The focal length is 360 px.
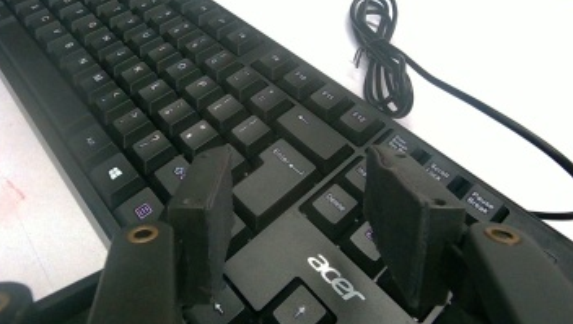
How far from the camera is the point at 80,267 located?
0.464ft

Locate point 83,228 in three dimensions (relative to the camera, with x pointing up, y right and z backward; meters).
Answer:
(-0.029, -0.089, -0.151)

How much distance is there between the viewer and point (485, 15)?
26.1 cm

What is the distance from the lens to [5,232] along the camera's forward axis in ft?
0.489

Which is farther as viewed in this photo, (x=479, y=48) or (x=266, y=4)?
(x=266, y=4)

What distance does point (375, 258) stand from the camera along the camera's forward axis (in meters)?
0.128

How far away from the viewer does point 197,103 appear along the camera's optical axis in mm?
169

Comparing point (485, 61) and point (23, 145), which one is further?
point (485, 61)

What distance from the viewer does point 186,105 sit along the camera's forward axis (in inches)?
6.59

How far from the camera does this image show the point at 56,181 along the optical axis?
6.49 inches

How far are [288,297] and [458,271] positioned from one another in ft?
0.210

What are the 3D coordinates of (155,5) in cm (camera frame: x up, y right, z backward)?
(9.9, -8.3, -21.7)

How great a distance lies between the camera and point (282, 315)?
0.116 m

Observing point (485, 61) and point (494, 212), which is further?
point (485, 61)

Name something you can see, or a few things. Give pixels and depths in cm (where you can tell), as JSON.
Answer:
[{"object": "cable", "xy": [384, 57]}, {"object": "logo", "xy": [337, 279], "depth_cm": 12.7}]

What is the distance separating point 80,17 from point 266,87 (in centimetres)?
13.4

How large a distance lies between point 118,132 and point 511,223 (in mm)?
169

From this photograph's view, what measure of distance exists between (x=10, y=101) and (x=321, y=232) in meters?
0.192
